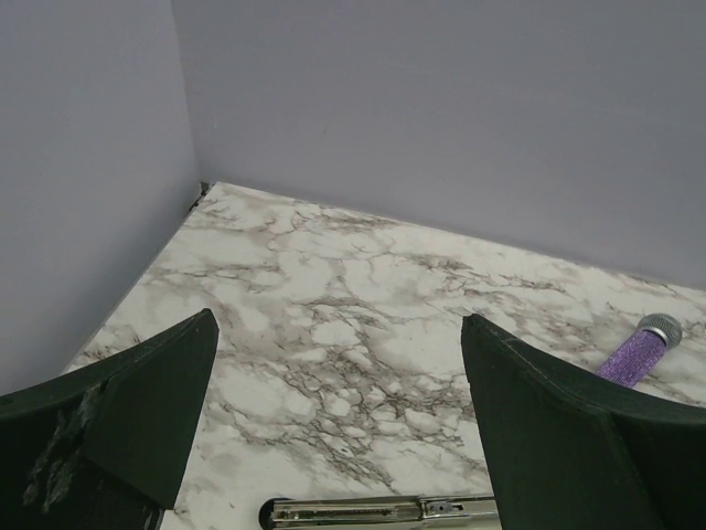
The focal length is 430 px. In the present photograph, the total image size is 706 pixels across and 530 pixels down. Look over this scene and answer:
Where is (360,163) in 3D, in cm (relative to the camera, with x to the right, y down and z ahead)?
(0.7, -16.4, 66.8)

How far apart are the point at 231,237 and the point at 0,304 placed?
0.954 feet

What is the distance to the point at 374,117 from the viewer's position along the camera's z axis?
0.616 metres

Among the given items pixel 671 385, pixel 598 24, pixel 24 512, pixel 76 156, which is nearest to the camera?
pixel 24 512

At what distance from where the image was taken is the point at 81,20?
1.400ft

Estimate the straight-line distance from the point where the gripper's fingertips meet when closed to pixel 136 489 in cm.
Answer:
7.5

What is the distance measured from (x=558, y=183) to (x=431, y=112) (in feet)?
0.701

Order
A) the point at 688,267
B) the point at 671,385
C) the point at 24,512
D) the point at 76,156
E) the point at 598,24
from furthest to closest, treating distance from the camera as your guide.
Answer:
the point at 688,267, the point at 671,385, the point at 598,24, the point at 76,156, the point at 24,512

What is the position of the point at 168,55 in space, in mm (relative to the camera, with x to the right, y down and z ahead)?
(-255, -291, 581)

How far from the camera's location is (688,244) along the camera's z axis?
0.645 meters

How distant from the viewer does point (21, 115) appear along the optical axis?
383 millimetres

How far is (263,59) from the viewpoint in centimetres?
59.2

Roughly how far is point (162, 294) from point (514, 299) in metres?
0.478

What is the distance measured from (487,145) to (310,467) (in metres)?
0.474

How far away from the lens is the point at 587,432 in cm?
6.9

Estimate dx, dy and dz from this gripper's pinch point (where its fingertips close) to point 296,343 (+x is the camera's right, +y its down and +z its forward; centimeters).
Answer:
(-6.5, 7.0, 36.9)

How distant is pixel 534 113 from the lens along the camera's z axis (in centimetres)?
56.8

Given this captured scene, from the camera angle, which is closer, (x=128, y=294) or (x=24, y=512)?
(x=24, y=512)

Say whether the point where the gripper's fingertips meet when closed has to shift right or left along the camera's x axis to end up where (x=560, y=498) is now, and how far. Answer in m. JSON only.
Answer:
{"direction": "right", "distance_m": 0.044}

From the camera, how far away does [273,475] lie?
1.343 ft

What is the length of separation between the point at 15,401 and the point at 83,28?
1.621ft

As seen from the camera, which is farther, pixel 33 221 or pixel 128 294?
pixel 128 294

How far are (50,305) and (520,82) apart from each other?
61.2cm

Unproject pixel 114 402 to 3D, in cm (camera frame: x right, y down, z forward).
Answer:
(-4.9, 2.7, 8.7)

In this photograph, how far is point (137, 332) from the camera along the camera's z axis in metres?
0.501

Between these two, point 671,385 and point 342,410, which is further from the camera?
point 671,385

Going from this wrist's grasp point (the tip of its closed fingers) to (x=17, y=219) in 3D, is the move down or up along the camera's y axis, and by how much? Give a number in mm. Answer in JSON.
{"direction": "up", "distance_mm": 66}
